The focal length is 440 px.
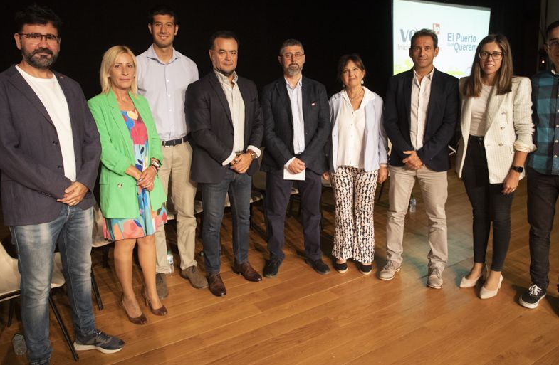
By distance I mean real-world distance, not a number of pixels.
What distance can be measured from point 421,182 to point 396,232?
43cm

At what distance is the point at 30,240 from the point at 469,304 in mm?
2569

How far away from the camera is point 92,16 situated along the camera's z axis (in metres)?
4.42

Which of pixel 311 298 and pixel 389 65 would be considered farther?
pixel 389 65

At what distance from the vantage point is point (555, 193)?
2683 mm

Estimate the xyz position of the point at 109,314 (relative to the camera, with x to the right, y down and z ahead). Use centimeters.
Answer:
(-109, 85, 286)

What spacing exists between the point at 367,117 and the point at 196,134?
117 centimetres

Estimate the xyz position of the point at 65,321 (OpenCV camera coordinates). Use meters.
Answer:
(-1.34, 0.87, 2.79)

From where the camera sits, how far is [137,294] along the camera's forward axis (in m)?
3.09

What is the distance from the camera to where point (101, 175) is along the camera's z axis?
2.49 meters

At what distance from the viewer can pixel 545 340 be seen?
2469mm

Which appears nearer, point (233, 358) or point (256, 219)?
point (233, 358)

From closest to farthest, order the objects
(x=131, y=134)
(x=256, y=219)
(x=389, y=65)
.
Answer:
1. (x=131, y=134)
2. (x=256, y=219)
3. (x=389, y=65)

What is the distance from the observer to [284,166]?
309cm

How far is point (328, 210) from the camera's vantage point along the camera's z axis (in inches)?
194

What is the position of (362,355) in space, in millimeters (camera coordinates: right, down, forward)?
(447, 933, 2385)

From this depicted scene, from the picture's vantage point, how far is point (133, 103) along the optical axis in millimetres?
2544

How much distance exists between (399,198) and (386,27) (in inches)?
178

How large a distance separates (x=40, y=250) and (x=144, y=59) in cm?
149

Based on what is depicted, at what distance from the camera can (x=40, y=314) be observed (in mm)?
2063

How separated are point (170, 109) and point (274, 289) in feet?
4.78

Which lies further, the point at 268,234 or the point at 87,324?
the point at 268,234

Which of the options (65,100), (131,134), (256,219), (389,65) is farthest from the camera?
(389,65)
